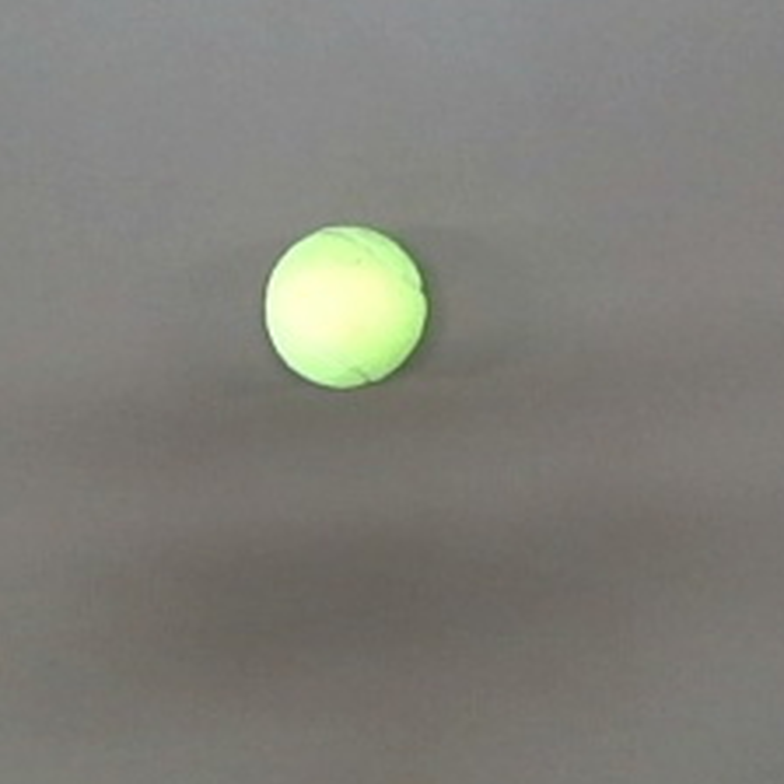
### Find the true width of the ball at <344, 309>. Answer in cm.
6.6

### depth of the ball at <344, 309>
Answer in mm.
538

